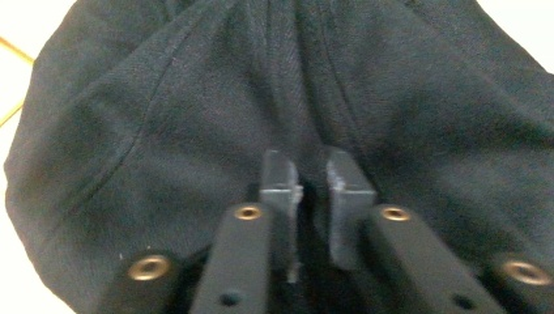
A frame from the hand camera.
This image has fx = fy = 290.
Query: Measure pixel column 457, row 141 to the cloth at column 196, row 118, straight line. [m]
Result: 0.113 metres
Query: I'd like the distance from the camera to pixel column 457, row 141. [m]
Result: 0.121 metres
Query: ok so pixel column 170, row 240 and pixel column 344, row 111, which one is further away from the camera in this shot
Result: pixel column 344, row 111
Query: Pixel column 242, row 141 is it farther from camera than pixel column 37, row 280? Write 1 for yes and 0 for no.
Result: 0
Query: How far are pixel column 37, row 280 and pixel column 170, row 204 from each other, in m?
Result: 0.110 metres
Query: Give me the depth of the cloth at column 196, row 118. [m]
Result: 0.122 metres
